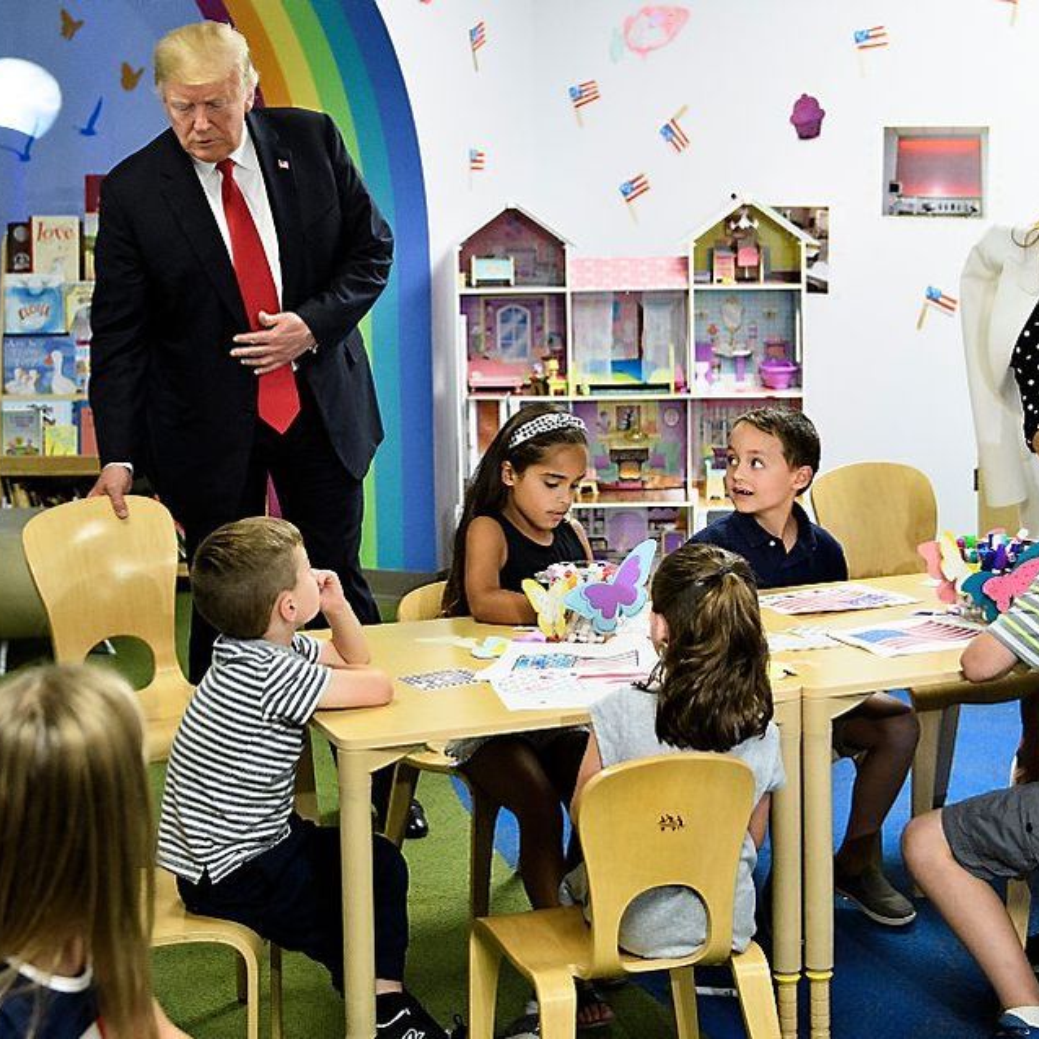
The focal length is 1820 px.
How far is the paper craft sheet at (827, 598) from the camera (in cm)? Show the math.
Edges: (766, 608), (899, 593)
Real span ≈ 26.1 cm
Span in pixels = sqrt((899 - 766)^2 + (608 - 593)^2) = 134 px
Distance from the camera = focal length * real span / span in pixels = 1820 * 26.1 / 134 = 354.5 cm
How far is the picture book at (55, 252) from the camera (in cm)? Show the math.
Edges: (65, 215), (65, 282)
Real span ≈ 26.1 cm
Span in pixels = 282 - 215 = 67 px
Distance from the camera = focal length * real span / span in pixels = 1820 * 26.1 / 67 = 709.0 cm
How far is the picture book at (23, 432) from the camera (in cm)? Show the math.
Edges: (21, 402), (21, 455)
Real span ≈ 20.7 cm
Span in pixels = 455 - 402 = 53 px
Distance from the camera = focal length * real span / span in pixels = 1820 * 20.7 / 53 = 710.8 cm
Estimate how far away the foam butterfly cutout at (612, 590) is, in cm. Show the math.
Edges: (565, 607), (657, 543)
Real span ≈ 19.8 cm
Span in pixels = sqrt((657 - 565)^2 + (607 - 543)^2) = 112 px
Distance from the camera = focal length * real span / span in pixels = 1820 * 19.8 / 112 = 321.8 cm
